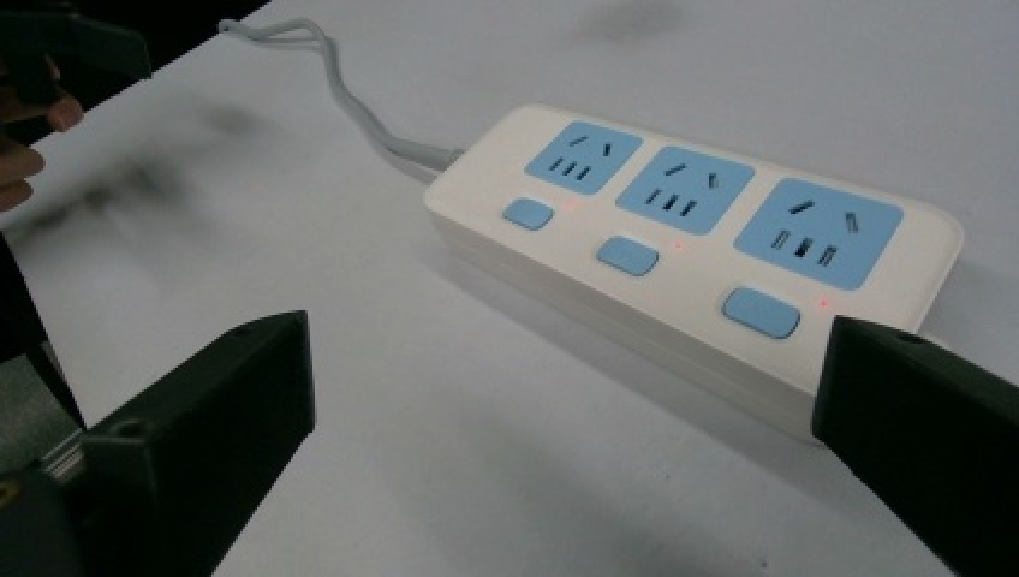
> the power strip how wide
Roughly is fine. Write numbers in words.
Seven centimetres
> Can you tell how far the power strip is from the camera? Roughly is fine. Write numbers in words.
Fifteen centimetres
